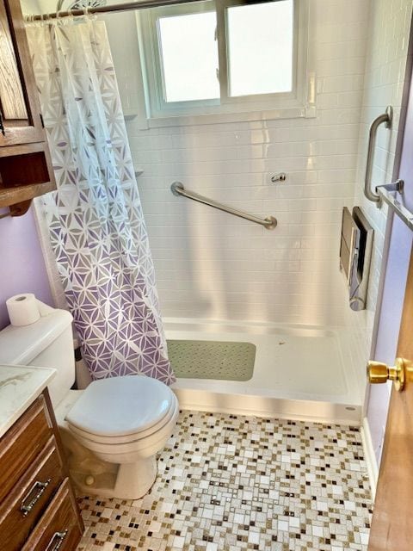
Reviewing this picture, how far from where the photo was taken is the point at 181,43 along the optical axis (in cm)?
216

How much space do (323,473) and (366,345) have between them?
582 millimetres

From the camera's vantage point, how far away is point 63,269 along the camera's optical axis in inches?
68.6

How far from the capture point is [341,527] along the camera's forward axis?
1431 millimetres

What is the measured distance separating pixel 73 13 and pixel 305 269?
177 cm

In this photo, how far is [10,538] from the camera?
3.34ft

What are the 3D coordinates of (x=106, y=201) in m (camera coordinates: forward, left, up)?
(1.74, 0.45, 0.34)

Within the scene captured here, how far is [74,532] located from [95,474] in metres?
0.30

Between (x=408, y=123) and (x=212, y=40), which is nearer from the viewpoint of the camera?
(x=408, y=123)

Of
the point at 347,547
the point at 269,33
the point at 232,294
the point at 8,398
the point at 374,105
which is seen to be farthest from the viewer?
the point at 232,294

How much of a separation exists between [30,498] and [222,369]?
4.15 ft

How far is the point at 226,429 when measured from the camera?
6.28ft

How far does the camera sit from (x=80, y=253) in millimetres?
1743

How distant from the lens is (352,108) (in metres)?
2.04

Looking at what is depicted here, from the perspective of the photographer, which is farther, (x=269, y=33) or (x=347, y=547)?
(x=269, y=33)

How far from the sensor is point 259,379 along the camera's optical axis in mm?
2117

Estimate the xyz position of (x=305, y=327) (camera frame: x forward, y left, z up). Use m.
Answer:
(2.52, -0.65, -0.34)

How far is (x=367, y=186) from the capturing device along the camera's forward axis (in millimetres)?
1533

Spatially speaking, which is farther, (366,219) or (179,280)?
(179,280)

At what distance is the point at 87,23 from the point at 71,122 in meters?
0.39

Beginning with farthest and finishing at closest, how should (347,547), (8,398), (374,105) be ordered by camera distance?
(374,105), (347,547), (8,398)

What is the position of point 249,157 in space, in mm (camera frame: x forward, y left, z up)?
(2236, -253, 685)

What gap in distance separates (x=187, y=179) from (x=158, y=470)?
161cm
